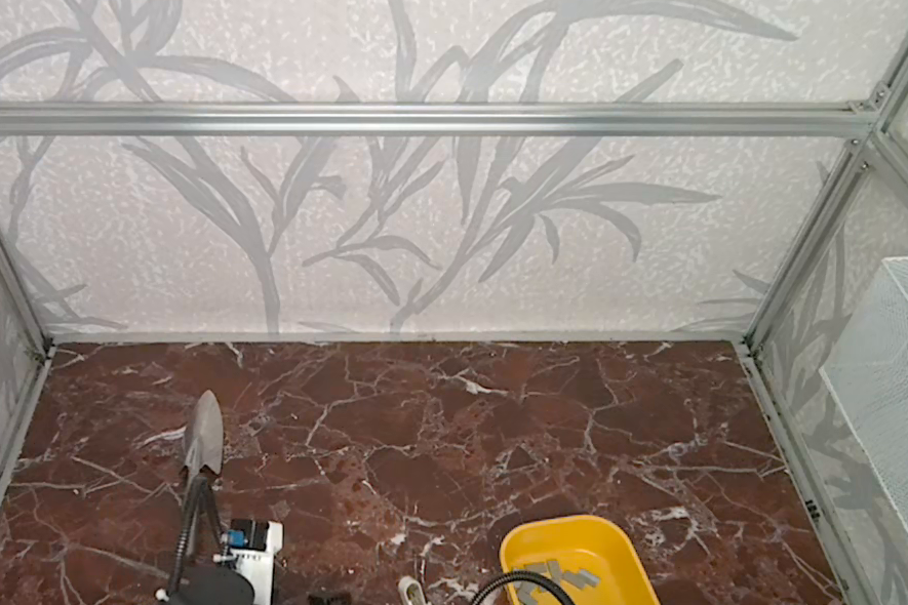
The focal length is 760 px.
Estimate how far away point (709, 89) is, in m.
0.961
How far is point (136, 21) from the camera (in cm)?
89.1
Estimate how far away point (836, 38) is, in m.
0.911
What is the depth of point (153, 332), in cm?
126.9
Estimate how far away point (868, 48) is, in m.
0.918
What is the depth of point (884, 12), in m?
0.884
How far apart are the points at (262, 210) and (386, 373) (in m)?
0.313
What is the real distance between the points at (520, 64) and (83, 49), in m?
0.532
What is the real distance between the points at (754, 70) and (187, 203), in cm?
76.7
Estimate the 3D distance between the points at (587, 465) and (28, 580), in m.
0.772
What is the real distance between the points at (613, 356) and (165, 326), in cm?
74.1
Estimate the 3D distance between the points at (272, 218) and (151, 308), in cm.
27.2
